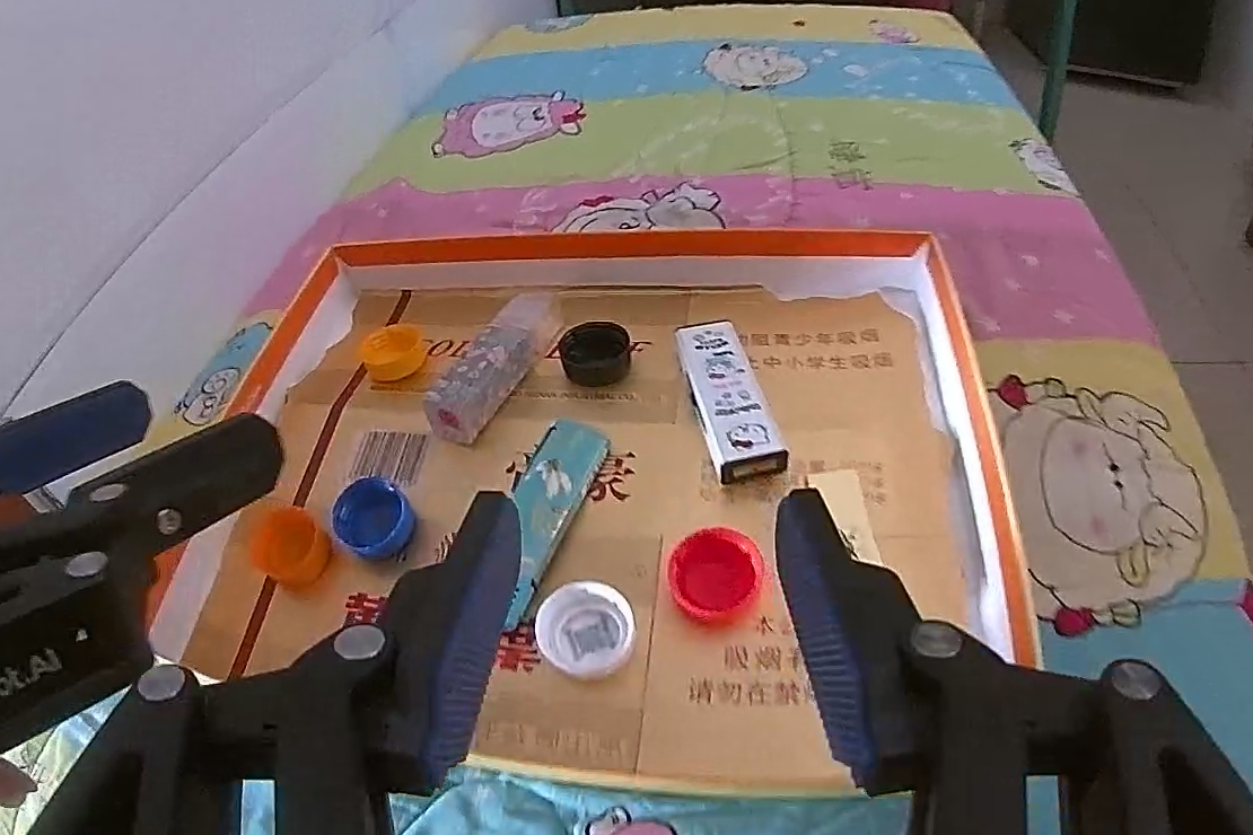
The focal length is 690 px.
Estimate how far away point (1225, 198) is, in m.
1.236
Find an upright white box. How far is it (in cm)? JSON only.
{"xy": [729, 404], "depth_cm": 25.4}
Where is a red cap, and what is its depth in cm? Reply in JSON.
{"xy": [715, 573], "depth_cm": 21.6}
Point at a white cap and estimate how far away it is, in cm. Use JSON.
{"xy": [585, 626], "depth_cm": 20.5}
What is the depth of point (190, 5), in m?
0.299
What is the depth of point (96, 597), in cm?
6.8
